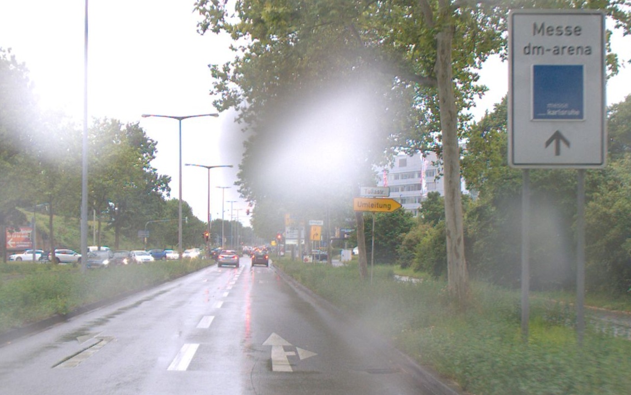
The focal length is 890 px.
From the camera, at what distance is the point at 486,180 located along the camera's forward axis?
10.4m

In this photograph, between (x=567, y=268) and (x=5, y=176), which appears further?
(x=5, y=176)

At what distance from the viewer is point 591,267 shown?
29527 millimetres

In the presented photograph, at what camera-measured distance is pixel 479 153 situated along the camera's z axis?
1042 centimetres

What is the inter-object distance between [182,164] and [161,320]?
43.1 m

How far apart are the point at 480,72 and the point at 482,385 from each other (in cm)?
363

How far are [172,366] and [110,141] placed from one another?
231 feet

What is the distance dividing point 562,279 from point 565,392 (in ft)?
88.1

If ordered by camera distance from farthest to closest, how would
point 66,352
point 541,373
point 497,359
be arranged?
point 66,352 → point 497,359 → point 541,373

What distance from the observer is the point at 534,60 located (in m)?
10.3

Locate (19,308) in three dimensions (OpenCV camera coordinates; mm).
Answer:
(-5155, 1827, 15165)

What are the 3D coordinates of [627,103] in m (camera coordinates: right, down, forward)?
(3.28, -0.94, 9.61)

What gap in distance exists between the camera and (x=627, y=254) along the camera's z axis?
26.2m

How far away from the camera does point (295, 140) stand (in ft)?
124

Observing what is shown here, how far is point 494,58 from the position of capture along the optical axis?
10315mm

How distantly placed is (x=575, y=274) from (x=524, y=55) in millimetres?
23938

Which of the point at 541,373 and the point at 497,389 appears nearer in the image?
the point at 541,373

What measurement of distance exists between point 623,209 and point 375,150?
8.28m

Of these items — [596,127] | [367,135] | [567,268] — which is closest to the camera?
[596,127]

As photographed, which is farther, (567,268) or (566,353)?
(567,268)

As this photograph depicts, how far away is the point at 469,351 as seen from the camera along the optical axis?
910cm

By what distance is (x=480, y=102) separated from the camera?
34.0 ft

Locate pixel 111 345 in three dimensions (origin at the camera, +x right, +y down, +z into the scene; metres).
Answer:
(-3.15, 2.17, 13.51)
